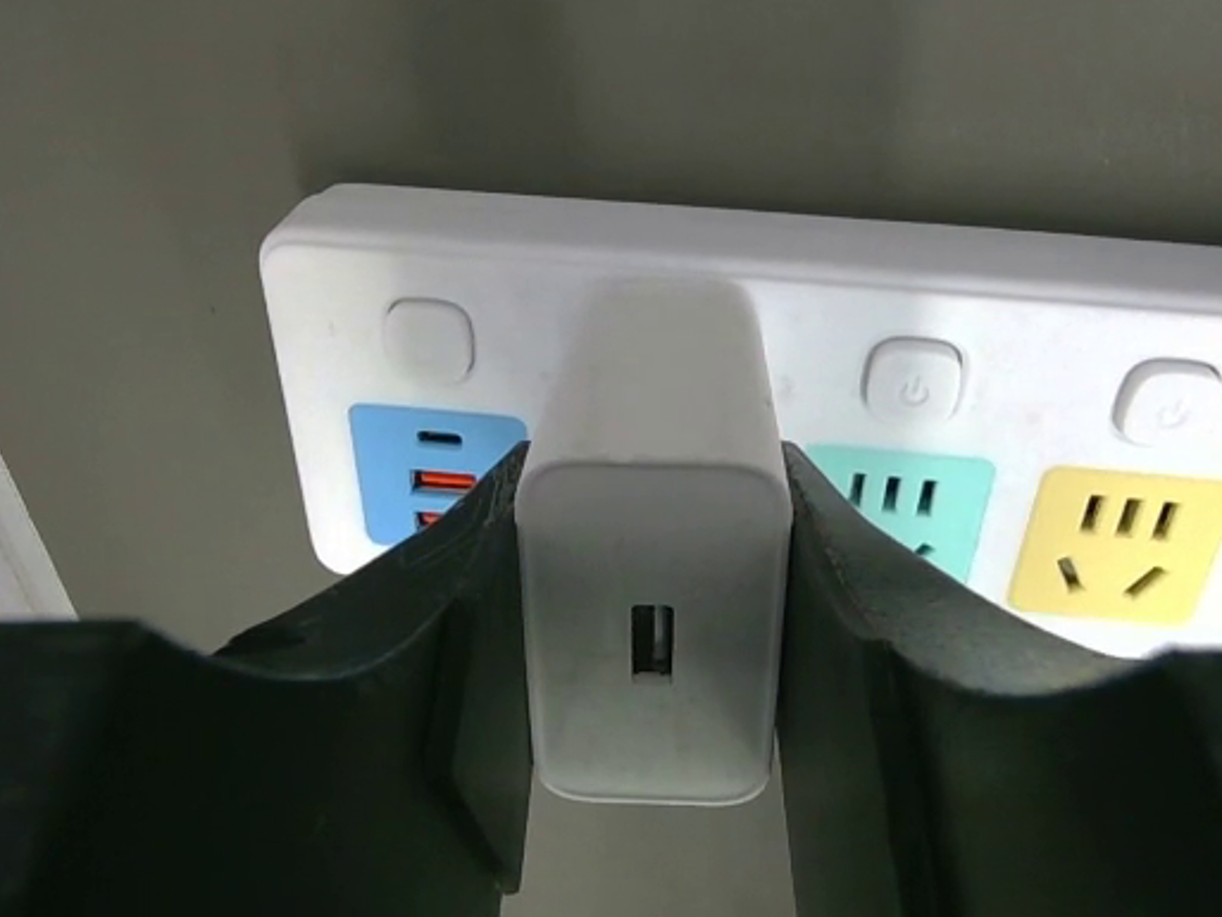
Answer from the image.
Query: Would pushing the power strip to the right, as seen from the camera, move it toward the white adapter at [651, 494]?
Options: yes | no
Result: no
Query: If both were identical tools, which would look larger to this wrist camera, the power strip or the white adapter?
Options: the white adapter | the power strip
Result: the white adapter
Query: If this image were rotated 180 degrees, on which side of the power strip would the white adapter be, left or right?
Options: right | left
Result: right
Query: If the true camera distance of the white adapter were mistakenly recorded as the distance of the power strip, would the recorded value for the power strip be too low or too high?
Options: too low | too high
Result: too low
